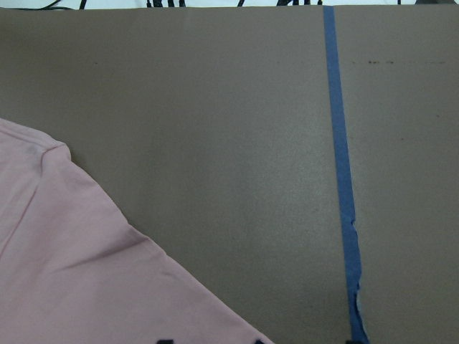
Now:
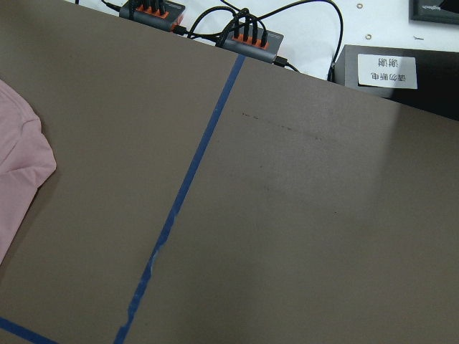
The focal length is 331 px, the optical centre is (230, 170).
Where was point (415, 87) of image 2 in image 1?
out of view
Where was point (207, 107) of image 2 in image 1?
[316, 68]
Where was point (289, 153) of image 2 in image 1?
out of view
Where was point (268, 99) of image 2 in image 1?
[391, 39]
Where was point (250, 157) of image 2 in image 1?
[415, 109]
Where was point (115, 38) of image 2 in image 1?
[150, 27]
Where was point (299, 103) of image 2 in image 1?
[434, 33]
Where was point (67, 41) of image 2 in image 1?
[83, 45]
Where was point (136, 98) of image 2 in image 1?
[209, 83]
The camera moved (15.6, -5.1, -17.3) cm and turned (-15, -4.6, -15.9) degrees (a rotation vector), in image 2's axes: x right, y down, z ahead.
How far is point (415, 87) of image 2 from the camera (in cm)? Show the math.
Match in image 1: out of view, so can't triangulate
Depth by eye: about 45.6 cm
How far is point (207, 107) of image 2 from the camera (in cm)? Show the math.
Match in image 1: (316, 68)
Lens distortion: small
Without the rotation = (316, 68) rotated by (15, 4.6, 15.9) degrees = (399, -4)
Shift in x = 399 - 207 = 192 px
Pixels from centre = 399 - 230 = 169 px
Depth = (focal length * move right - pixels from centre * move ahead) / shift = (331 * 15.6 - 169 * (-17.3)) / 192 = (5163.6 - (-2923.7)) / 192 = 8087.3 / 192 = 42.1 cm
